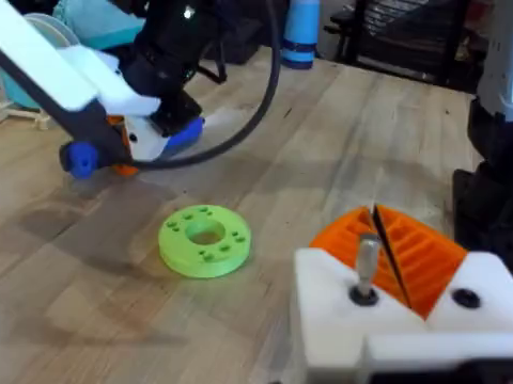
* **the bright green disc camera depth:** 39 cm
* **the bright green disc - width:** 8 cm
